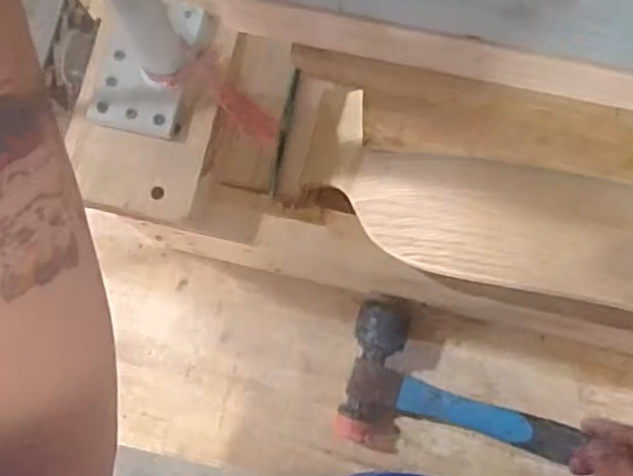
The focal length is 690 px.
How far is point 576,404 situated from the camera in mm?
640

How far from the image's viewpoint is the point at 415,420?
0.640 metres

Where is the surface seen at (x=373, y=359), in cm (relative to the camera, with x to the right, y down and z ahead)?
(5.1, 10.8, 62.1)

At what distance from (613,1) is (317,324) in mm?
422

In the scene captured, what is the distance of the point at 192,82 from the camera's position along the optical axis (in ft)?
1.620

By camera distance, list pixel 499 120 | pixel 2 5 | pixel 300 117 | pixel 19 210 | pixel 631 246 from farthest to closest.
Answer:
pixel 300 117 > pixel 631 246 > pixel 499 120 > pixel 19 210 > pixel 2 5

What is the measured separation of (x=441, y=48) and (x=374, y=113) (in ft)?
0.335

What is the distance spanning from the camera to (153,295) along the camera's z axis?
2.108 ft

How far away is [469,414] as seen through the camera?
0.614m

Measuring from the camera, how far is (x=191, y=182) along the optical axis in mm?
500

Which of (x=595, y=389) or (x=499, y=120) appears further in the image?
(x=595, y=389)

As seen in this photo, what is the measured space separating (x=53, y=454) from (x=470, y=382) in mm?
465

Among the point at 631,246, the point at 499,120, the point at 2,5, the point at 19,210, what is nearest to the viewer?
the point at 2,5

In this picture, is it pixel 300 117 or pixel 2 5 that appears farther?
pixel 300 117

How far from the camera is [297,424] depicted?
65.0 cm

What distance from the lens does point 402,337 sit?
2.051 ft

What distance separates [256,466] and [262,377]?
0.081 meters

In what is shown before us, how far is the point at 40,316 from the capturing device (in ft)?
0.768

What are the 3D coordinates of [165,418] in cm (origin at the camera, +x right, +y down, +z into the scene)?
(-13.8, 16.4, 63.4)

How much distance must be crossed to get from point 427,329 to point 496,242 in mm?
210

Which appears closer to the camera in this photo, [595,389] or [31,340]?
[31,340]

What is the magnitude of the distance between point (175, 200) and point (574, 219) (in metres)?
0.278

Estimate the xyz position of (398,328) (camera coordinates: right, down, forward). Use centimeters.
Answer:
(7.4, 8.2, 62.3)
